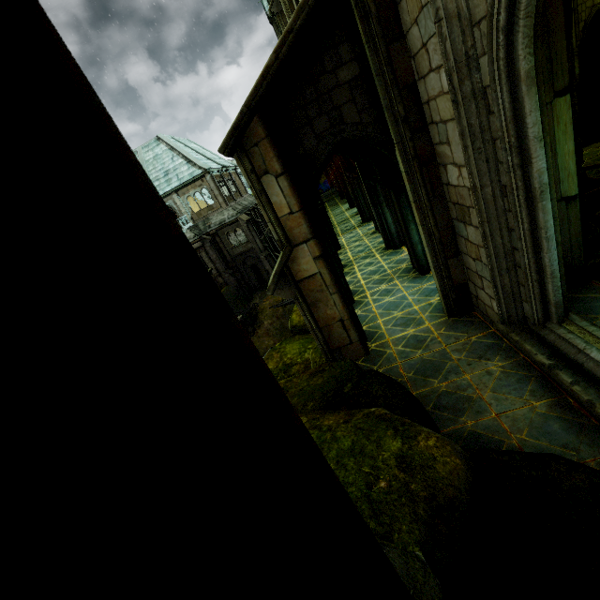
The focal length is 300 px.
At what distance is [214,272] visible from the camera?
33.2 metres

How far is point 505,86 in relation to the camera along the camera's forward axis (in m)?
3.66

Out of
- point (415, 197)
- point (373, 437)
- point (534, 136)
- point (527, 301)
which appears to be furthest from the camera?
point (415, 197)

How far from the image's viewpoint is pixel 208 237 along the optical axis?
31984 millimetres

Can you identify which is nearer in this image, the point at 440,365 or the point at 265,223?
the point at 440,365

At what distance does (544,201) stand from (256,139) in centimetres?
457

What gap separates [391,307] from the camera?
28.5ft

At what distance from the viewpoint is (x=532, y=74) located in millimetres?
3518

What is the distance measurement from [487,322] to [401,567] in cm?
579

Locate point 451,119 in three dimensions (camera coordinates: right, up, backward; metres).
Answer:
(2.29, 2.73, -4.54)

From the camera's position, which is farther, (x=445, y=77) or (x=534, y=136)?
(x=445, y=77)

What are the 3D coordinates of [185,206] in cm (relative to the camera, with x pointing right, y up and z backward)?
(-1276, 1037, -3334)

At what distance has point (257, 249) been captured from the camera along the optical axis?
110ft

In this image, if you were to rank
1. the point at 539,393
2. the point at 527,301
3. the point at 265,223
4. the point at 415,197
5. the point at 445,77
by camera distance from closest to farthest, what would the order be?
1. the point at 445,77
2. the point at 539,393
3. the point at 527,301
4. the point at 415,197
5. the point at 265,223

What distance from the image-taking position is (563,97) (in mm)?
4289

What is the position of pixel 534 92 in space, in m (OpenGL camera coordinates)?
(2.81, 2.49, -3.59)

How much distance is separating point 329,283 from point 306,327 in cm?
486

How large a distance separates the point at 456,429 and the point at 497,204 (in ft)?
11.9

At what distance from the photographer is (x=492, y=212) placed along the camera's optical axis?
4.82 m

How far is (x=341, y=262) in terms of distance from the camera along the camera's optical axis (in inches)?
543

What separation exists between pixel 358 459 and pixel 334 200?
3018 cm

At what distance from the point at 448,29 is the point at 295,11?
2.25 m

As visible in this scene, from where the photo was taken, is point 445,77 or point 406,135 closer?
point 445,77
